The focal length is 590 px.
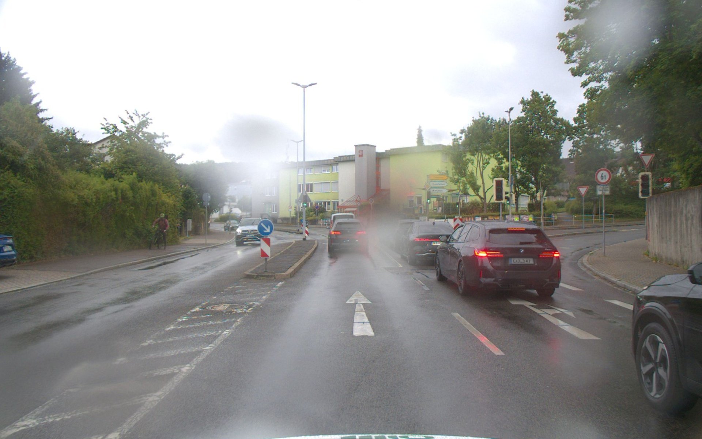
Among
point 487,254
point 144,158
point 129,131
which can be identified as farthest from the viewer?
point 129,131

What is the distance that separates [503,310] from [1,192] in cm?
1501

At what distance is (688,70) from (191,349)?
645 inches

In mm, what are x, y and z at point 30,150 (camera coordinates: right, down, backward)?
(-10863, -2071, -19677)

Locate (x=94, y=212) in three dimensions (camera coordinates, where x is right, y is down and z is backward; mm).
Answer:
(-10612, -142, -23915)

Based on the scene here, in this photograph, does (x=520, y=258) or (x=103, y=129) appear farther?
(x=103, y=129)

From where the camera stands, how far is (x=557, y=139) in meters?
65.3

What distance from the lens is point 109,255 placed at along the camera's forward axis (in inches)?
938

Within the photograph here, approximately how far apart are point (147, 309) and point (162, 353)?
3.67 metres

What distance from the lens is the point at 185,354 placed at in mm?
6577

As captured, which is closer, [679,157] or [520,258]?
[520,258]

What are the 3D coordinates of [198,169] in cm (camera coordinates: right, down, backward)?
(-1911, -531, -7142)

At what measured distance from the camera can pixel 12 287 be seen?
554 inches

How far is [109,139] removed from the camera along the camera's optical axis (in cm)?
6141

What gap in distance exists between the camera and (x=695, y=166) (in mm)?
22880

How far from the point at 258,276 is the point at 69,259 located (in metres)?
10.0

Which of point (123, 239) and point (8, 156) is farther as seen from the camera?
point (123, 239)

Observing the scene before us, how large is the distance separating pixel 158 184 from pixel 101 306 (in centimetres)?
2984

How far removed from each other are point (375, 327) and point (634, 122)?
64.5 ft

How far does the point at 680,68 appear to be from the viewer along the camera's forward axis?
16405mm

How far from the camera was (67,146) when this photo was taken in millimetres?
37024

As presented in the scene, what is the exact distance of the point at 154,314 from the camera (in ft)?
30.9

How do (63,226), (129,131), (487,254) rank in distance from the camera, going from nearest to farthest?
(487,254), (63,226), (129,131)
